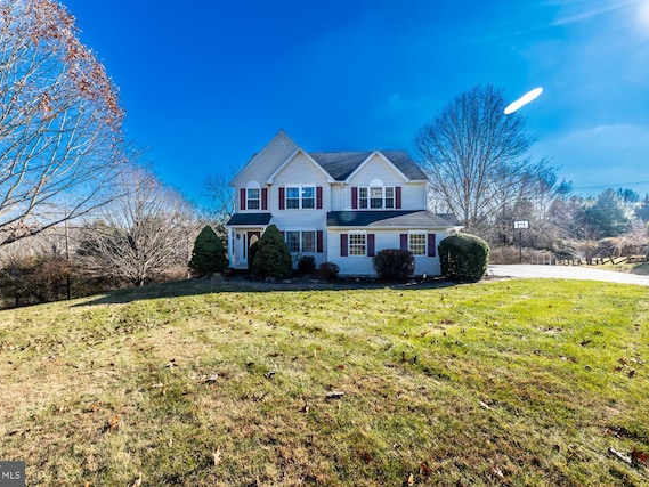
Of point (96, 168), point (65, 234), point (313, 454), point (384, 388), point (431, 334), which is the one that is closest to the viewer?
point (313, 454)

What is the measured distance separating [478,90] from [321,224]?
21033 mm

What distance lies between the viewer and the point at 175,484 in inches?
92.1

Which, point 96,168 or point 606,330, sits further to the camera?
point 96,168

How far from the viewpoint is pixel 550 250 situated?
1269 inches

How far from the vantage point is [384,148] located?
22516mm

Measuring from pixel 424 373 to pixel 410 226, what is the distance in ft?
41.9

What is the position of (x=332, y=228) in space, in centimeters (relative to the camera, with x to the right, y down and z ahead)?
(41, -87, 1659)

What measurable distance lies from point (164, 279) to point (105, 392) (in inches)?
563

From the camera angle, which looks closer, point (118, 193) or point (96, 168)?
point (96, 168)

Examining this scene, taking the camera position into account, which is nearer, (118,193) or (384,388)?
(384,388)

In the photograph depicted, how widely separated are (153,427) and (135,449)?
35 cm

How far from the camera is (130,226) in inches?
599

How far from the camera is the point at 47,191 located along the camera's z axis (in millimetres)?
10323

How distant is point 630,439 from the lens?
2908mm

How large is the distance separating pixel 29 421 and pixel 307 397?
3236mm

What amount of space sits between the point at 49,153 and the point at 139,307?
6.53 meters

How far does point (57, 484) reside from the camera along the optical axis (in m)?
2.31

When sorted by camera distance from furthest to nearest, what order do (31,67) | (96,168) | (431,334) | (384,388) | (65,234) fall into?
(65,234) → (96,168) → (31,67) → (431,334) → (384,388)

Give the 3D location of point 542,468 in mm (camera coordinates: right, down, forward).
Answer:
(1871, 1939, 2567)

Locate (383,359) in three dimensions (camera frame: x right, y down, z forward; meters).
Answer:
(0.96, 1.91, 4.75)

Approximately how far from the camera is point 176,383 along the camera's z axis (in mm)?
3968

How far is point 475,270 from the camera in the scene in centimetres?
1433
